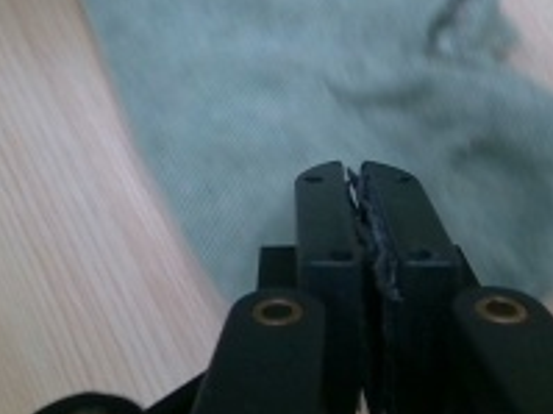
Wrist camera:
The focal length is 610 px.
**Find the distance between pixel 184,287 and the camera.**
approx. 13.8 centimetres

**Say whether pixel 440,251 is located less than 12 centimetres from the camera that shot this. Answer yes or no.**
yes

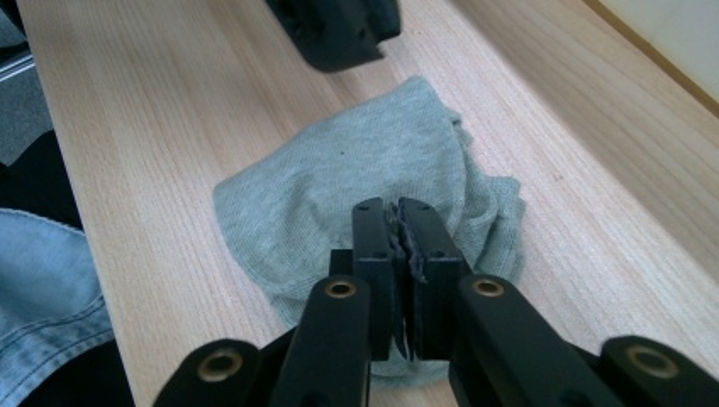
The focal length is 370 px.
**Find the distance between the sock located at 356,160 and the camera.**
approx. 10.0 centimetres

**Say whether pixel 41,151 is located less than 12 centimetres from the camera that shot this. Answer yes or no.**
no

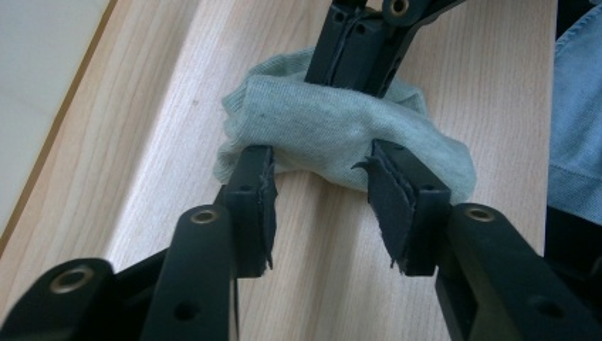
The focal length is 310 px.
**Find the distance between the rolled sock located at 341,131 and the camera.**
approx. 8.8 centimetres

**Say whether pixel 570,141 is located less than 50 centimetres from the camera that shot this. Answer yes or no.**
yes

